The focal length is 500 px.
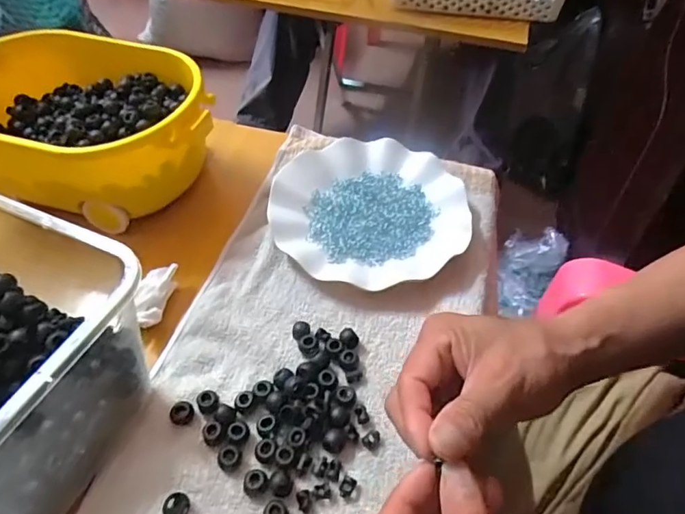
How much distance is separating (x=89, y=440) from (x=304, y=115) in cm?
136.4

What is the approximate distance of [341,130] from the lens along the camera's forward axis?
1646 mm

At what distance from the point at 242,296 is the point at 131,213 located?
0.13 metres

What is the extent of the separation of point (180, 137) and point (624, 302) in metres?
0.36

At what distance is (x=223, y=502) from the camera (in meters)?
0.34

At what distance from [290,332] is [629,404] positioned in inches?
11.04

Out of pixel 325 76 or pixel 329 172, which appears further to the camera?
pixel 325 76

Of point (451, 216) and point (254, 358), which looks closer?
point (254, 358)

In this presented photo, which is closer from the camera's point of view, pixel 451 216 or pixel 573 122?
pixel 451 216

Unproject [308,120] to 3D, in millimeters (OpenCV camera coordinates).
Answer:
(-107, -443, 1602)

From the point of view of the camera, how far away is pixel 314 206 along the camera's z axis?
481 mm

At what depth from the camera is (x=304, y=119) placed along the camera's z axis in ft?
5.21

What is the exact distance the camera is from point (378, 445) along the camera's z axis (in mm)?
358

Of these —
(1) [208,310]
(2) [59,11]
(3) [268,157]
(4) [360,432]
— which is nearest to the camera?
(4) [360,432]

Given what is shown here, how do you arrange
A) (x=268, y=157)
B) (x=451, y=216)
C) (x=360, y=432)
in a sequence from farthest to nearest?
(x=268, y=157) > (x=451, y=216) > (x=360, y=432)

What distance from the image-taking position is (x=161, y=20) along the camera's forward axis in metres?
1.52

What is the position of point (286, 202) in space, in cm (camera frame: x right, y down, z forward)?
(-5.2, -5.3, 47.5)

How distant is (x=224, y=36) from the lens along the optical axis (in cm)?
160.2

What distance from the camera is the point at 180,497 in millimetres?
330

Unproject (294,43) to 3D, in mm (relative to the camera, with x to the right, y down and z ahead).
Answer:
(-132, -594, 1357)

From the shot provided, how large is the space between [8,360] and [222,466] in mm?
155

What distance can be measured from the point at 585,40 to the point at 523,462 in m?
1.08

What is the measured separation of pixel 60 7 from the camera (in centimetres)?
136.4
